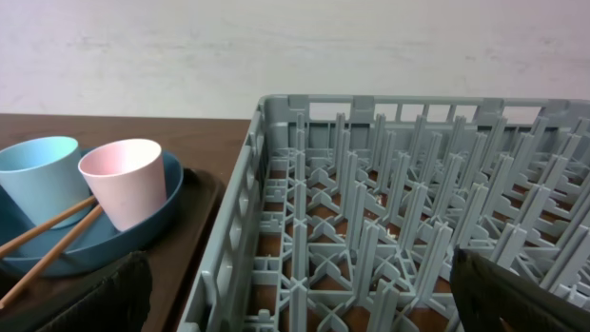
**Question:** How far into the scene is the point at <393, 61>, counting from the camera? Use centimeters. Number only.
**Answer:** 54.2

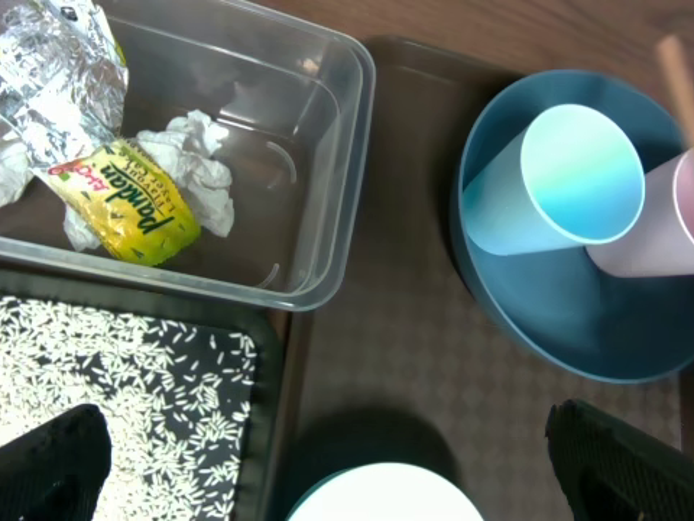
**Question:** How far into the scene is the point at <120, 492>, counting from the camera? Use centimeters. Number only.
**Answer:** 23.4

